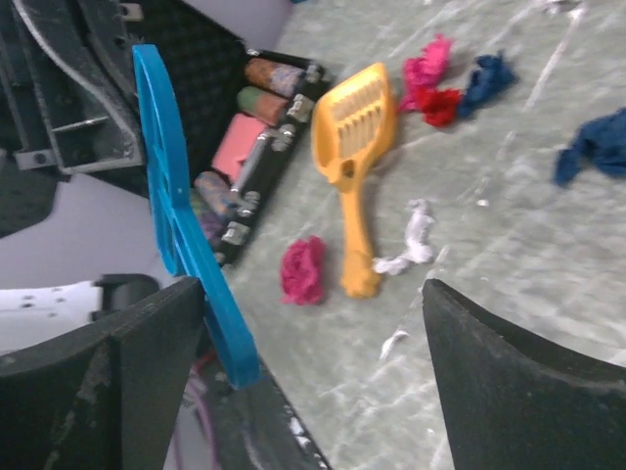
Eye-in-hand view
The Euclidean distance from the orange slotted scoop at (351, 137) to the spot at pixel (529, 324) measures 280 mm.
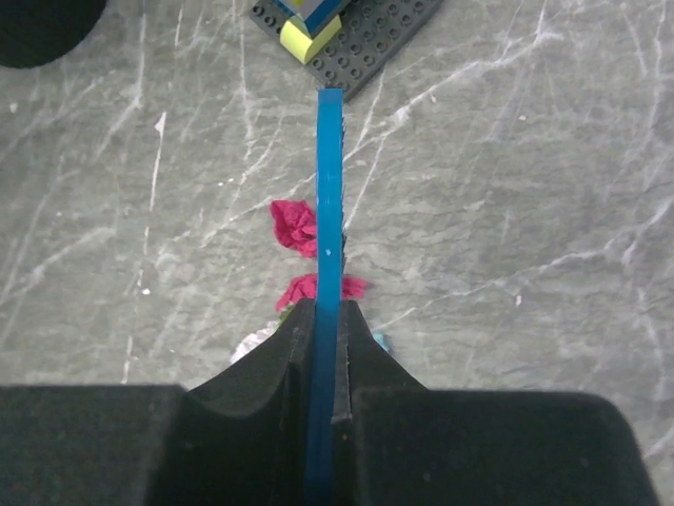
The Euclidean distance from the magenta scraps at (296, 225) to the spot at pixel (62, 124) measures 282 mm.
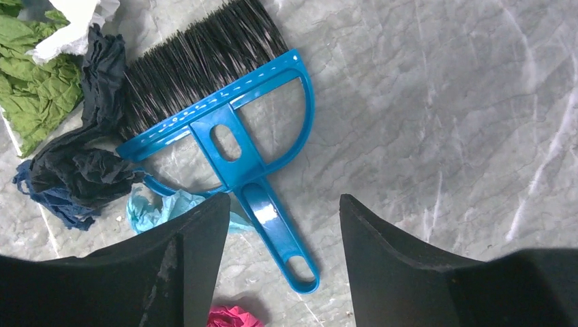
The Euclidean distance from the spot at pixel (528, 200) to the spot at pixel (207, 255) measures 164 mm.
